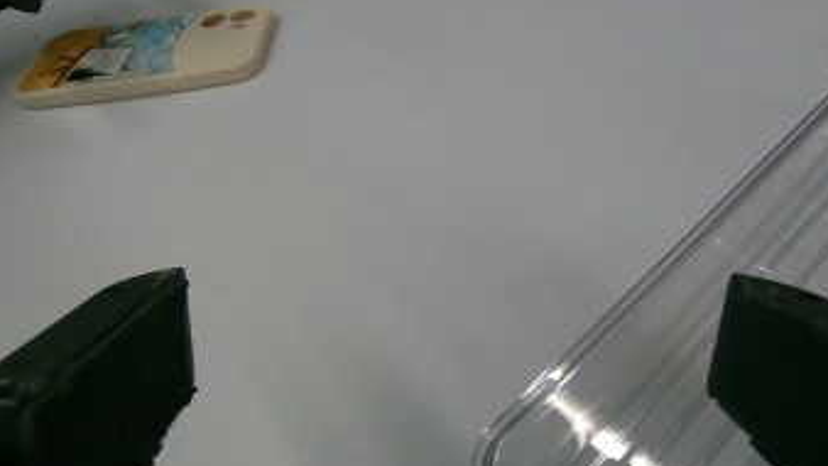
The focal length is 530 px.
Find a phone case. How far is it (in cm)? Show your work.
Location: (197, 50)
Edges: (20, 77), (269, 38)
Span in the image = √((269 - 20)² + (77 - 38)²) = 252 px
True span ≈ 17.0 cm
Depth = focal length · true span / span in the image = 530 · 17.0 / 252 = 35.8 cm
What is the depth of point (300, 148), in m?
0.273
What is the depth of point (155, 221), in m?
0.259
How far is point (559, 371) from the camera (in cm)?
18.1
